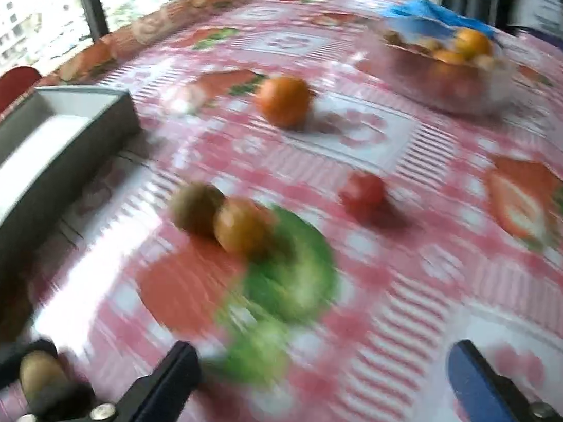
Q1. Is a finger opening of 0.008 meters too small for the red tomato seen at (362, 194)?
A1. yes

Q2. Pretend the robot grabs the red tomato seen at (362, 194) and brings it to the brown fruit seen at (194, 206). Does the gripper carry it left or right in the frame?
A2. left

